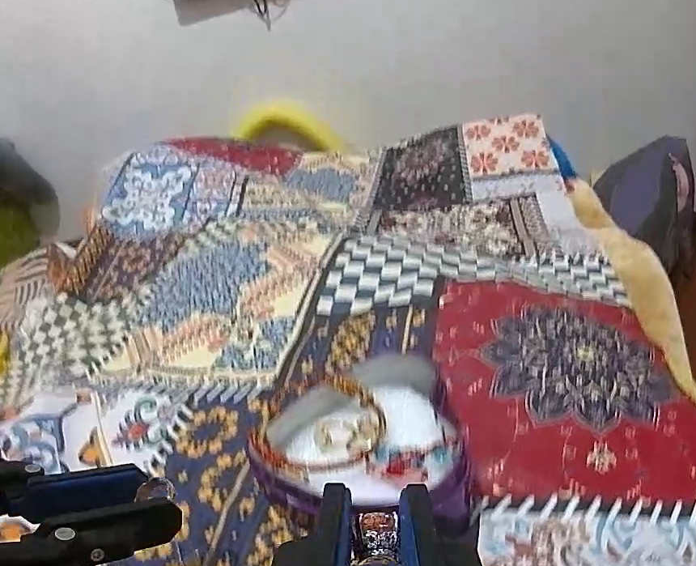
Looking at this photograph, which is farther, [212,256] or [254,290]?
[212,256]

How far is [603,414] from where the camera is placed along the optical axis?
0.22 meters

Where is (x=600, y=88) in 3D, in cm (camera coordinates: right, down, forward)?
(72.4, -60.8, 126.9)

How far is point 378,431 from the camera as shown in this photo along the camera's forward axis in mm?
224

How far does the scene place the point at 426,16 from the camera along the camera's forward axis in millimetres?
1244

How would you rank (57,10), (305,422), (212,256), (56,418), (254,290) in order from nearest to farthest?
(305,422) < (56,418) < (254,290) < (212,256) < (57,10)

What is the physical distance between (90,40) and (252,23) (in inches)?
21.47

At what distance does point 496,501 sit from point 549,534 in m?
0.03

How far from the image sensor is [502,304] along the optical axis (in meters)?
0.32

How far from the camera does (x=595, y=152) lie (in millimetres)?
1380

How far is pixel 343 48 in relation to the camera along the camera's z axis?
132.1 centimetres

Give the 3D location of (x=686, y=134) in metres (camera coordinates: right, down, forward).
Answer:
(1.053, -0.532, 1.284)

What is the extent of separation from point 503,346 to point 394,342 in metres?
0.07

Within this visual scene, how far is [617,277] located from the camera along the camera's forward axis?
42.6cm

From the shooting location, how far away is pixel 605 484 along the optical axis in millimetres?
184

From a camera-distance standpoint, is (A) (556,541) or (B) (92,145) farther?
(B) (92,145)

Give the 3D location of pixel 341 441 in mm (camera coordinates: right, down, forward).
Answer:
(-3, 73, 223)

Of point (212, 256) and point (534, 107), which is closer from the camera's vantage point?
point (212, 256)

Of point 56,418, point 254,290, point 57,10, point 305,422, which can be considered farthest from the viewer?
point 57,10

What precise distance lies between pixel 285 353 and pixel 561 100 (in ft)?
4.35

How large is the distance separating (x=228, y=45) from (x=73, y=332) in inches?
43.55

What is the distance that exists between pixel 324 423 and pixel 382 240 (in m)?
0.24

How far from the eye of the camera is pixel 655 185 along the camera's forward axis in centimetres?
116.0
